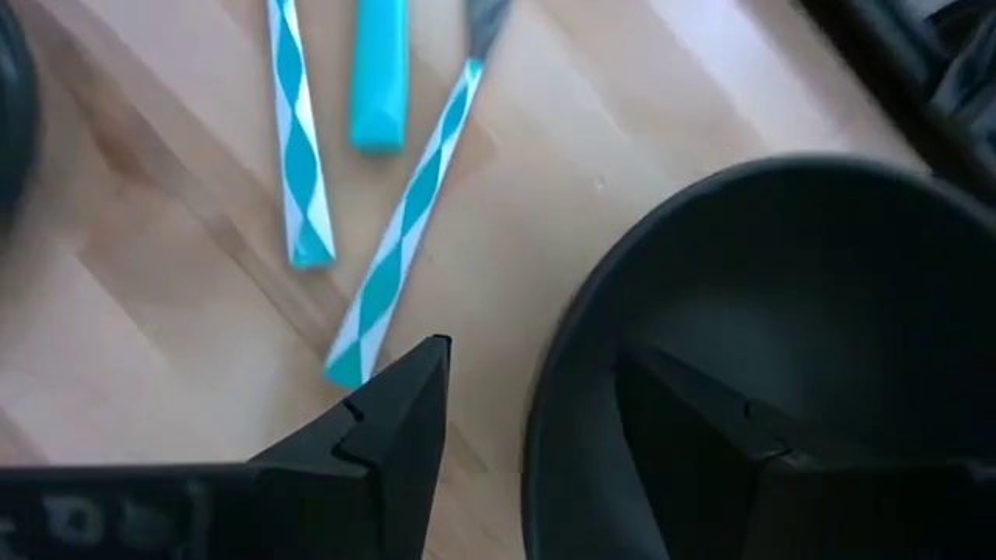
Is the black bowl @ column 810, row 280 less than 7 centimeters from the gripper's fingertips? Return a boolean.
false

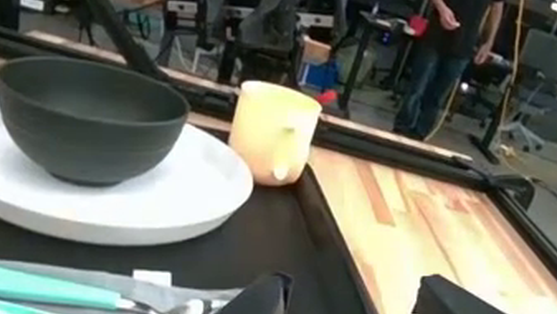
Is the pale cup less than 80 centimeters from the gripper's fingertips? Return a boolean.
true

